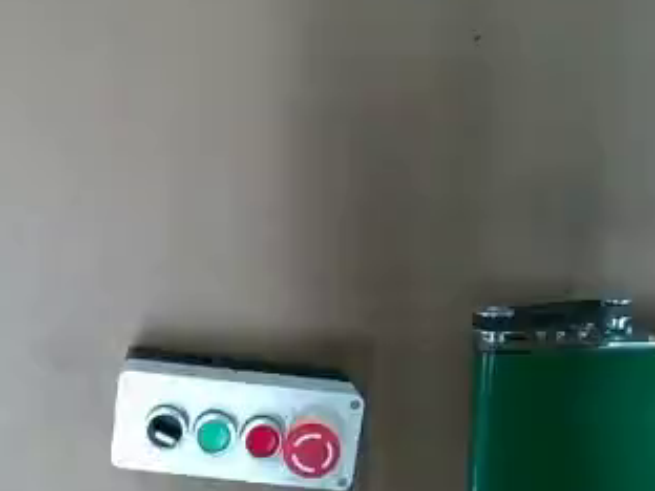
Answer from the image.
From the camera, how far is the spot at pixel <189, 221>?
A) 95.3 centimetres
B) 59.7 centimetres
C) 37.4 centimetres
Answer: B
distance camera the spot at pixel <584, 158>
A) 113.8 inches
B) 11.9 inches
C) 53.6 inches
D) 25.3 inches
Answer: D
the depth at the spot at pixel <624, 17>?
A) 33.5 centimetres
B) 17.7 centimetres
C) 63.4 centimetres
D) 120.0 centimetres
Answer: C
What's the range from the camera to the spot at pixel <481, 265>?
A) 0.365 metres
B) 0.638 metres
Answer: B
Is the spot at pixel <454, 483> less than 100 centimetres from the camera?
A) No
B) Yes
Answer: B
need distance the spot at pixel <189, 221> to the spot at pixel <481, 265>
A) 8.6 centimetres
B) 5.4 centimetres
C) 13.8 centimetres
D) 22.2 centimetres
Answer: D
